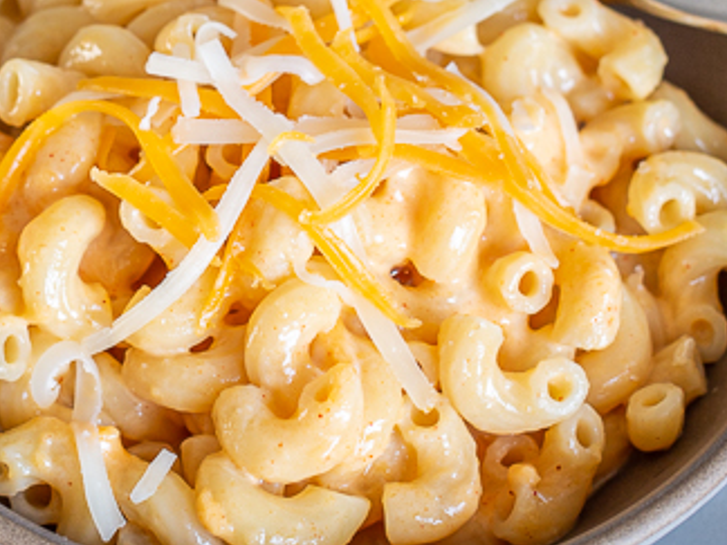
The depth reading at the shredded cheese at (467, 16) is 37 centimetres.
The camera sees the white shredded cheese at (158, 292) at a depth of 34 centimetres.
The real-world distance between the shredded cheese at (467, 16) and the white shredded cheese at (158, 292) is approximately 7 centimetres.
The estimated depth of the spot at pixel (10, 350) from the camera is 35 centimetres.
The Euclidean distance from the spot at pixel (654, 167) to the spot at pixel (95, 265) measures 9 centimetres.
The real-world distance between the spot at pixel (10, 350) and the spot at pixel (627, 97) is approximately 11 centimetres.
